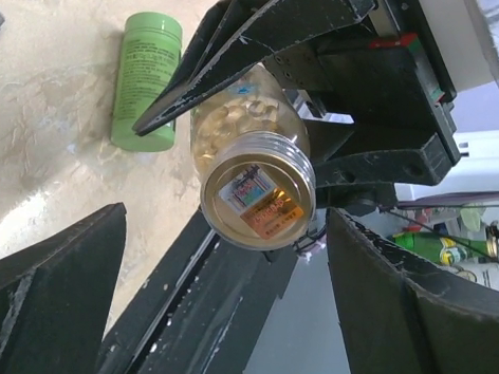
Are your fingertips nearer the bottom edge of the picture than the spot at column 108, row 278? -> no
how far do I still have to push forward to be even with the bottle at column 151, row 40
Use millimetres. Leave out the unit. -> 201
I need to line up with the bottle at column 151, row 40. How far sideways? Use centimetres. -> left by 6.6
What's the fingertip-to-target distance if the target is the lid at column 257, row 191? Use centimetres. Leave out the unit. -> 1.5
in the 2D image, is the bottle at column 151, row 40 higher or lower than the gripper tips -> higher
